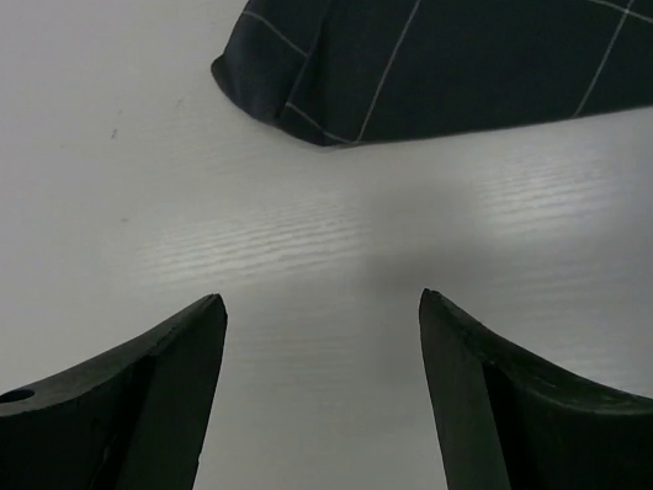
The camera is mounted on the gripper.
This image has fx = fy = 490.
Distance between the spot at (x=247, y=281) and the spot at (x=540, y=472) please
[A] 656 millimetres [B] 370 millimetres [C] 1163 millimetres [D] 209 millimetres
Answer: [D]
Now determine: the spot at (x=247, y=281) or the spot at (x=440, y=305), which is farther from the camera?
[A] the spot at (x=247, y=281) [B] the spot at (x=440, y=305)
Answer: [A]
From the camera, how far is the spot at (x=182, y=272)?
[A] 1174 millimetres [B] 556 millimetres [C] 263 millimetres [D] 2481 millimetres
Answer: [C]
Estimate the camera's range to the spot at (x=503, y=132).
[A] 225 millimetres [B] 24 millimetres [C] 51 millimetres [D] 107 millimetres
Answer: [A]
